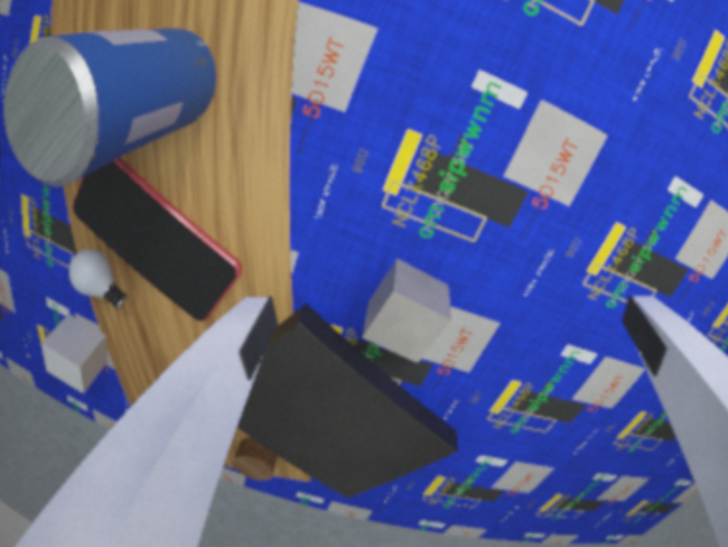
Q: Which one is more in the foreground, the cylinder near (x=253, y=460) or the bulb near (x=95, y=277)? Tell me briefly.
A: Closer: the bulb
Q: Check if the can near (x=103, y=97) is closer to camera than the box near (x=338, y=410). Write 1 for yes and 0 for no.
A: 1
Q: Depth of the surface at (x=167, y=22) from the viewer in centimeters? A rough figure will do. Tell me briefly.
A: 23 centimetres, roughly.
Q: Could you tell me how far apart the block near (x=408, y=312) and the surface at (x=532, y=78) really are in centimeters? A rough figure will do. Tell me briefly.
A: I'd say 16 centimetres.
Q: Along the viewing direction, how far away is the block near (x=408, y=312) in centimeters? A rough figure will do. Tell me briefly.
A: 26 centimetres from the camera.
